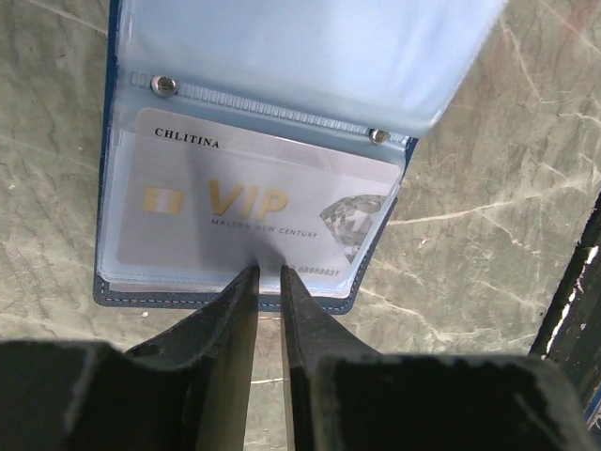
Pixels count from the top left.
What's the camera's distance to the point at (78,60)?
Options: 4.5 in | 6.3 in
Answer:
4.5 in
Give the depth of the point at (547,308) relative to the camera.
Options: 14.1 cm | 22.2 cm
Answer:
22.2 cm
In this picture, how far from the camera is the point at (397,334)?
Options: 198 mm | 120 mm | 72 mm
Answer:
198 mm
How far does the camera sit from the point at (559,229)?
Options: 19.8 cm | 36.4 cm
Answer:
19.8 cm
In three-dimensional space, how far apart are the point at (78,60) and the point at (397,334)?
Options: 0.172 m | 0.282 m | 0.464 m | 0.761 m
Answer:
0.172 m
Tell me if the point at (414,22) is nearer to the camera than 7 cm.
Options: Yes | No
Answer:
No
